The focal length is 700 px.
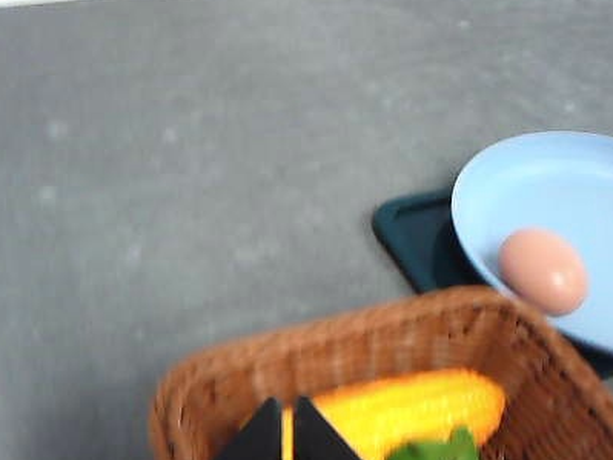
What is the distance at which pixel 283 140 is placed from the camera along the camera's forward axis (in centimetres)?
54.1

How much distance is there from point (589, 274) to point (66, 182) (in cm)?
35.6

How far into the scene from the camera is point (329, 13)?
703mm

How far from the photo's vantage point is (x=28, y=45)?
60.5cm

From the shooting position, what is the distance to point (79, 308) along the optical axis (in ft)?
1.33

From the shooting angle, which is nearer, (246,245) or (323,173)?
(246,245)

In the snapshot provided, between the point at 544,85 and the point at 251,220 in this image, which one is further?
the point at 544,85

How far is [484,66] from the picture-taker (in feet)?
2.15

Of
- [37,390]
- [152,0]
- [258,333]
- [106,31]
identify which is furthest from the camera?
[152,0]

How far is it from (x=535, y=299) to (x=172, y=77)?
34.8cm

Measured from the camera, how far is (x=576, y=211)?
50.5 cm

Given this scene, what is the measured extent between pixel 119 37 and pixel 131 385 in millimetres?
369

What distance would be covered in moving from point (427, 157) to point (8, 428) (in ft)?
1.15

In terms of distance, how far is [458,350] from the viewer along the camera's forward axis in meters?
0.36

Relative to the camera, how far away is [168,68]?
598 mm

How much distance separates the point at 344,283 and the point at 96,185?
0.19 metres

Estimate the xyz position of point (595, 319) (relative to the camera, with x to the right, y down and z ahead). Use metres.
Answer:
(0.176, 0.055, 0.429)

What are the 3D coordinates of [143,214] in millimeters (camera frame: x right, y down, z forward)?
(-109, -10, 466)

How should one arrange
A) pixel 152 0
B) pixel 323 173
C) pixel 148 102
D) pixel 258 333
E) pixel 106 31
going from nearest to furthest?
pixel 258 333
pixel 323 173
pixel 148 102
pixel 106 31
pixel 152 0

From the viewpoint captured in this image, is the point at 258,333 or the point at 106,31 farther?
the point at 106,31

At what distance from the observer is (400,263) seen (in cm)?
45.4

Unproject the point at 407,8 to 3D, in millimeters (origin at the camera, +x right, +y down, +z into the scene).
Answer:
(104, -227, 726)

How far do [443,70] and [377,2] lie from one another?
0.13m
